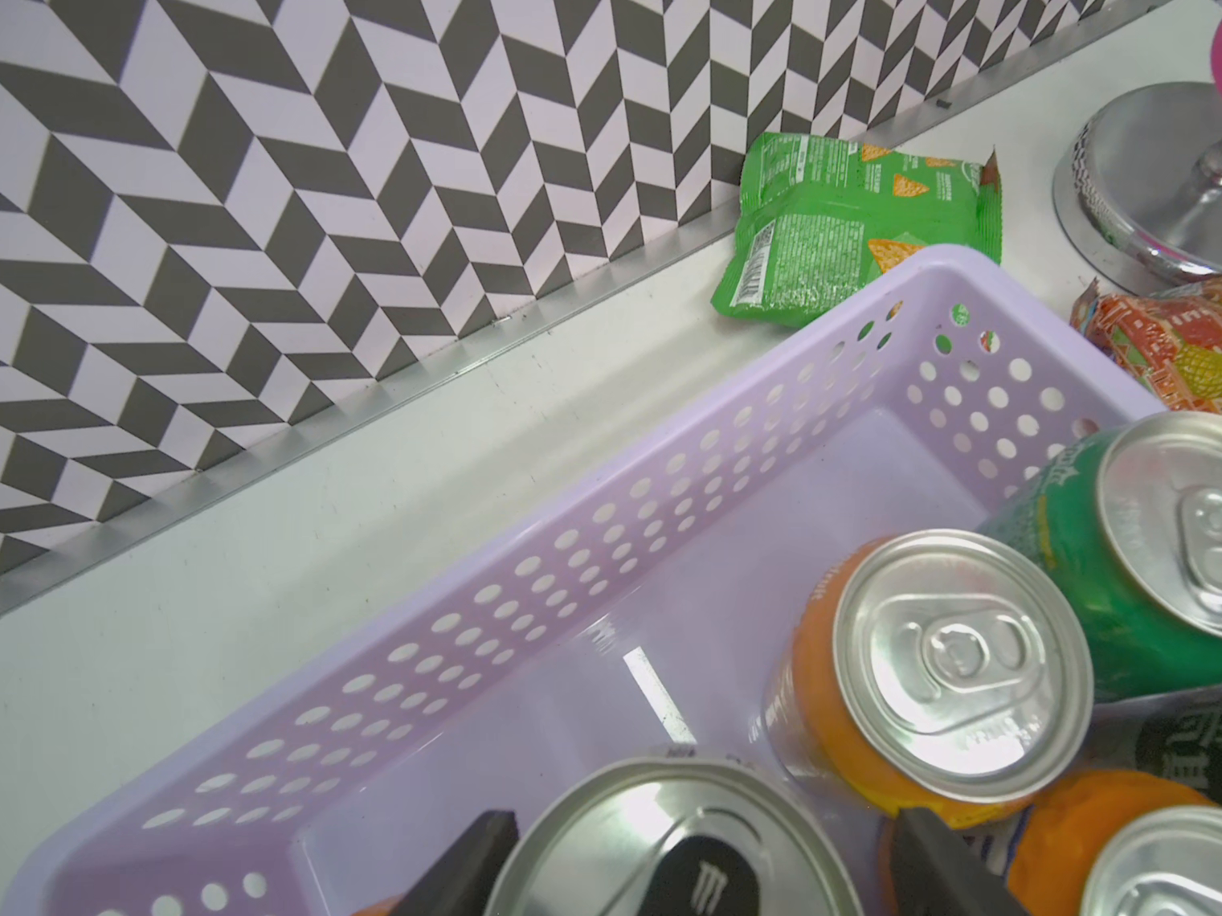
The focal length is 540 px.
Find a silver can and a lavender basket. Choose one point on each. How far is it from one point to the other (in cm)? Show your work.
Silver can: pixel (673, 861), depth: about 7.9 cm
Lavender basket: pixel (598, 640), depth: about 23.7 cm
Offset across the image: about 3.5 cm
Depth offset = 23.7 - 7.9 = 15.8 cm
Total distance = sqrt(offset across the image^2 + depth offset^2) = sqrt(3.5^2 + 15.8^2) = 16.2 cm
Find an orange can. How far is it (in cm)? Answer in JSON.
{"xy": [931, 697], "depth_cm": 11.7}
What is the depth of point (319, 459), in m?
0.282
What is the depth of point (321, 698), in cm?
15.9
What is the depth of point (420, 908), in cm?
7.1
